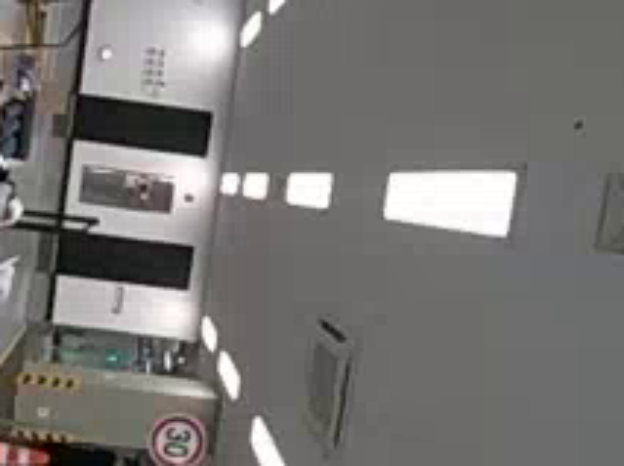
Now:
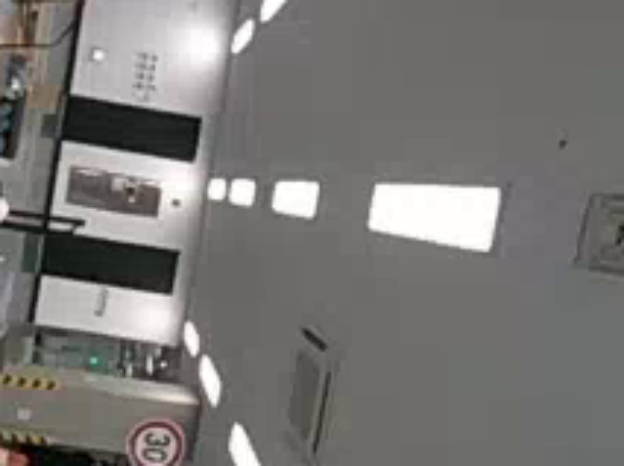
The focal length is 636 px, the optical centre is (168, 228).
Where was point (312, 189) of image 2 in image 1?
[325, 180]
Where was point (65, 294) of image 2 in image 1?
[82, 292]
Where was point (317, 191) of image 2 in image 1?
[331, 182]
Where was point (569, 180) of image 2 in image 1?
[587, 162]
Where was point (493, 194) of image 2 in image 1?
[509, 179]
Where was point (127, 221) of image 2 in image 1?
[141, 218]
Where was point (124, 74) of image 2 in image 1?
[133, 71]
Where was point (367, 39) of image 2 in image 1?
[377, 27]
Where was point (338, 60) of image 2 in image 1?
[348, 49]
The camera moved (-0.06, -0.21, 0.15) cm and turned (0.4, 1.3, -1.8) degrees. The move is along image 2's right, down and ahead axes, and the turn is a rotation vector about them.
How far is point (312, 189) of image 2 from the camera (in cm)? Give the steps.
In image 1: (325, 180)
Lens distortion: small
With the camera's turn undone = (325, 180) rotated by (-0.4, -1.3, 1.8) degrees = (311, 189)
Parallax in x = 311 - 312 = -1 px, too small to triangulate
Depth ~ 488.0 cm
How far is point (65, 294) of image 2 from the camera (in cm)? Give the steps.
In image 1: (82, 292)
Lens distortion: small
With the camera's turn undone = (82, 292) rotated by (-0.4, -1.3, 1.8) degrees = (65, 294)
Parallax in x = 65 - 65 = 0 px, too small to triangulate
Depth ~ 921.7 cm
